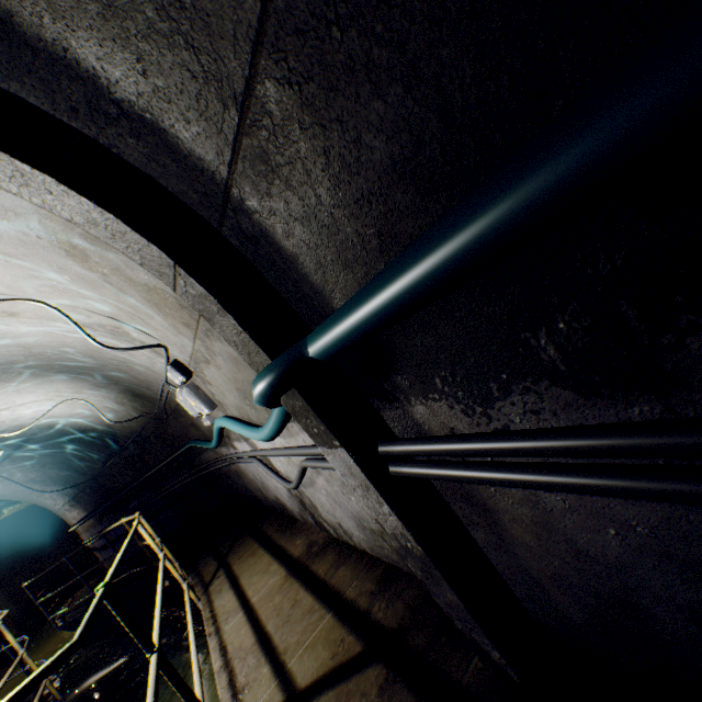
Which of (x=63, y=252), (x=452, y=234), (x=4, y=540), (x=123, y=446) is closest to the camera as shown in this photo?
(x=452, y=234)

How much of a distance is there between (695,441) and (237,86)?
1.19 meters

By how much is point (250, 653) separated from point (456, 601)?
88.7 inches

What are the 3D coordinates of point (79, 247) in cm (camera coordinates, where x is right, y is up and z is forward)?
(-159, 61, 205)

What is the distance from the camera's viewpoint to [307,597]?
2.96 meters

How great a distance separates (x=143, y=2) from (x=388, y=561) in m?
3.14

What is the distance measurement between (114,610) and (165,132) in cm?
255

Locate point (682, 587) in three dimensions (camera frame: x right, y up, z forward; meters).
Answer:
(0.85, -0.60, 0.90)

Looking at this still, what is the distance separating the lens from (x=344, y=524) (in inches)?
119

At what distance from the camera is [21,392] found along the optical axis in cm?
537

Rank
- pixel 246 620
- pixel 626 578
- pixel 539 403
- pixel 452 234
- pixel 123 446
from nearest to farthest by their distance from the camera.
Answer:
pixel 452 234 → pixel 539 403 → pixel 626 578 → pixel 246 620 → pixel 123 446

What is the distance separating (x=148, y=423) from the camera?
695 centimetres

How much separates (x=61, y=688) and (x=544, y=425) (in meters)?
7.28

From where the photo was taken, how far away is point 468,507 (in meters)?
1.42

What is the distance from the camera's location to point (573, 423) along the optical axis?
850 millimetres

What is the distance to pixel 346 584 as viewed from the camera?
9.15 ft

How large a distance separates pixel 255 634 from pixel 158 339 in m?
2.68

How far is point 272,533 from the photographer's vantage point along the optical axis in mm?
4727

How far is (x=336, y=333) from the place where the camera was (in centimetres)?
103

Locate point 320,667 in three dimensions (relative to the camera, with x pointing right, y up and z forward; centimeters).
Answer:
(-19, -200, 221)

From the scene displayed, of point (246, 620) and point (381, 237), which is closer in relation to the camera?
point (381, 237)

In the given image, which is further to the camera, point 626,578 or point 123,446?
point 123,446

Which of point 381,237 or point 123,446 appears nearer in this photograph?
point 381,237
